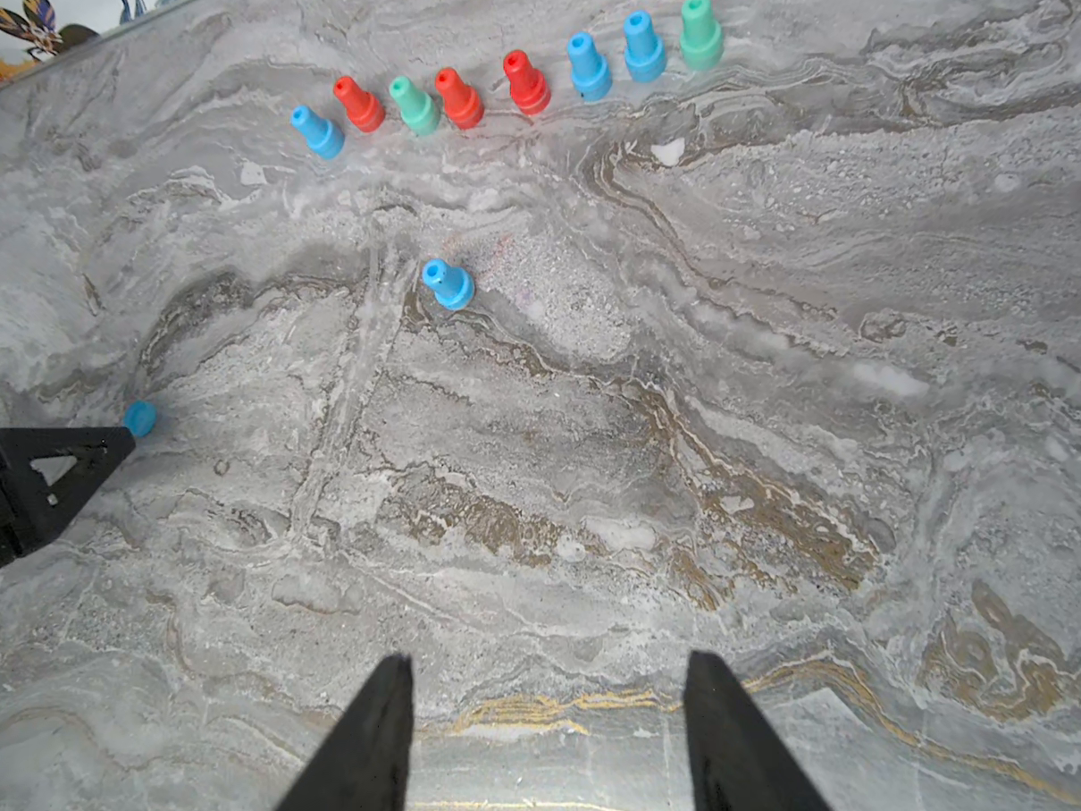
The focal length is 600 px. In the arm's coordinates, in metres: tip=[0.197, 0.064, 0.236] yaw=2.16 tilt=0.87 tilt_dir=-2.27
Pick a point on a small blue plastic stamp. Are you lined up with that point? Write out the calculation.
Small blue plastic stamp: pixel (450, 283)
Going straight down, the gripper lands at: (703, 627)
Offset right in the image ≈ -0.137 m
Offset up in the image ≈ 0.183 m
Image right, in the arm's axes = (cos(yaw), sin(yaw)) = (cos(2.16), sin(2.16)) = (-0.556, 0.831)
Image up, in the arm's axes = (-sin(yaw), cos(yaw)) = (-0.831, -0.556)
Move = offset right * image right + offset up * image up = -0.137 * (-0.556, 0.831) + 0.183 * (-0.831, -0.556) = (-0.076, -0.216) m
Target = tip + move = (0.197, 0.064) + (-0.076, -0.216) = (0.121, -0.152) m
Length of the move = sqrt((-0.076)^2 + (-0.216)^2) = 0.229 m
Lined up (within 0.02 m)? 0.229 >= 0.02, so no
